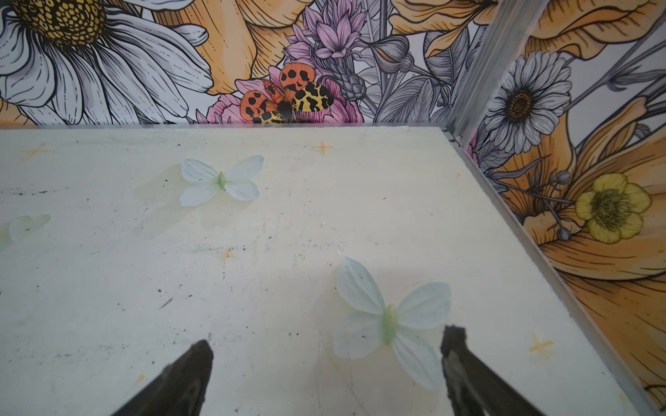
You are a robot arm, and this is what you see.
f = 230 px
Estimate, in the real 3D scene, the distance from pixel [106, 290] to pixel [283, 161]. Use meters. 0.216 m
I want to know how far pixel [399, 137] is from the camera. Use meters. 0.360 m
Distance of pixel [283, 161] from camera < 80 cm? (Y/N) Y
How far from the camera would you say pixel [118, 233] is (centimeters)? 23.6 cm
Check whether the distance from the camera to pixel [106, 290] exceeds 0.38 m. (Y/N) N
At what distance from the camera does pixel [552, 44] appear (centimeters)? 27.9 cm
